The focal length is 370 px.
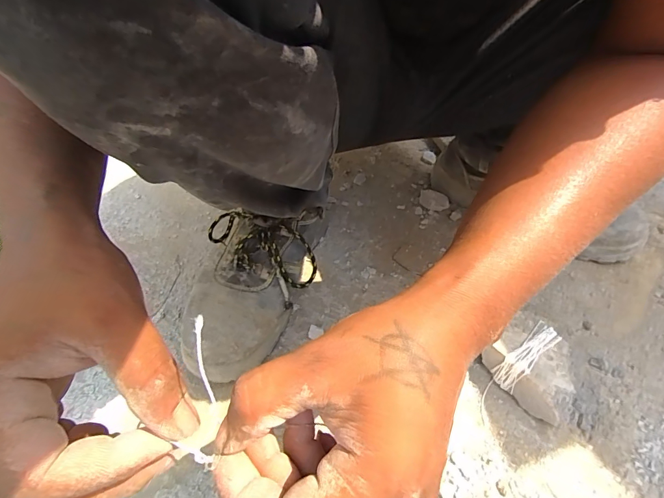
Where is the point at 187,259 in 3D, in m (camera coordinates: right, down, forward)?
(-0.187, 0.014, 0.484)

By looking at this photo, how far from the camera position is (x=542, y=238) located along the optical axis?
0.175 metres

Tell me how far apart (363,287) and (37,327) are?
0.350m

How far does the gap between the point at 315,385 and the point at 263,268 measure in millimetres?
251

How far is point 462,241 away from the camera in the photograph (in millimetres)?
187

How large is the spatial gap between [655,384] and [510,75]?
0.341 meters

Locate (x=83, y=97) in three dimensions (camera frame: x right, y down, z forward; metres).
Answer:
(-0.083, -0.050, 0.124)

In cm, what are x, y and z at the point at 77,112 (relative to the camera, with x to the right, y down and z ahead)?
(-9.2, -4.9, 13.4)

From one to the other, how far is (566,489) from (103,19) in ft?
1.419

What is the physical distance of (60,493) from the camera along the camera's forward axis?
0.125 m

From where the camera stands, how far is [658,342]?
0.406 meters

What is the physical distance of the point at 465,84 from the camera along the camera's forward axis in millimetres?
330

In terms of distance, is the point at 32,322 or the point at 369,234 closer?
the point at 32,322

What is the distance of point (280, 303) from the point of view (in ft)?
1.260

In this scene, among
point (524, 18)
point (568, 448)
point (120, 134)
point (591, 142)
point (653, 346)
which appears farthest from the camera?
point (653, 346)

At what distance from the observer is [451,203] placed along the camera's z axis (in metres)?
0.547

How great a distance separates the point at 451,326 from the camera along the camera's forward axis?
159 millimetres

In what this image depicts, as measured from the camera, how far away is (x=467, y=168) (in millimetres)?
494

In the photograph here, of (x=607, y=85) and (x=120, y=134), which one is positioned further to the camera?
(x=607, y=85)

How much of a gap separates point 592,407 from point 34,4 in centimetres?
47.2

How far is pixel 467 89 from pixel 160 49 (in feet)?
0.958

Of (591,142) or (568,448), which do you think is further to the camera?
(568,448)

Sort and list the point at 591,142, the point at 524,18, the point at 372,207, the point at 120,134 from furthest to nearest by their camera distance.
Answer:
the point at 372,207 > the point at 524,18 > the point at 591,142 > the point at 120,134
